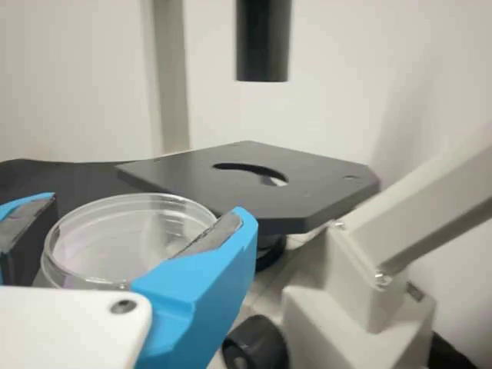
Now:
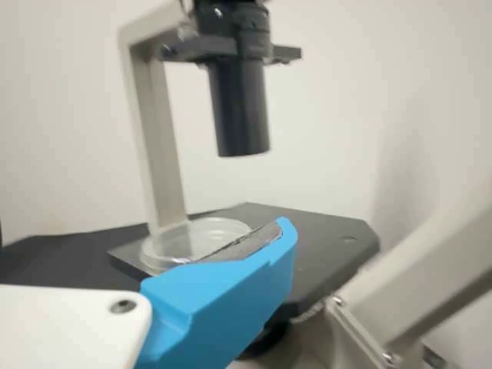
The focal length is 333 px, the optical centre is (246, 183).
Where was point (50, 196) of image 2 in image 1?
[41, 121]
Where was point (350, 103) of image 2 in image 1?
[366, 51]
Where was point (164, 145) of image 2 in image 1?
[174, 69]
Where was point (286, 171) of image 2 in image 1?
[290, 117]
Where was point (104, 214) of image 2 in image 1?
[96, 147]
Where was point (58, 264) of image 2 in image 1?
[49, 188]
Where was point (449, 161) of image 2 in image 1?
[453, 120]
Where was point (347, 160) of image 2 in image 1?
[353, 110]
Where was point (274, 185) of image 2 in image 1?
[275, 130]
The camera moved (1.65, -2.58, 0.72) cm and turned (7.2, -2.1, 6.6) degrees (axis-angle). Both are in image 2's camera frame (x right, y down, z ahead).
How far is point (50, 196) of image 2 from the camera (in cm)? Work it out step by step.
In image 1: (41, 121)
Lens distortion: small
Without the rotation = (41, 121) rotated by (-7.2, 2.1, -6.6) degrees = (56, 187)
Shift in y = 187 − 196 = -9 px, too small to triangulate
Depth ≈ 100.0 cm
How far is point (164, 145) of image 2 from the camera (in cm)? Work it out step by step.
In image 1: (174, 69)
Lens distortion: small
Without the rotation = (174, 69) rotated by (-7.2, 2.1, -6.6) degrees = (179, 123)
Shift in y = 123 − 145 = -22 px
Pixels from centre = 123 − 183 = -60 px
Depth = (focal length × move down − pixels from centre × move ahead) / shift = (333 × (-2.58) − (-60) × 0.72) / (-22) = (-859.14 − (-43.2)) / (-22) = -815.94 / (-22) = 37.1 cm
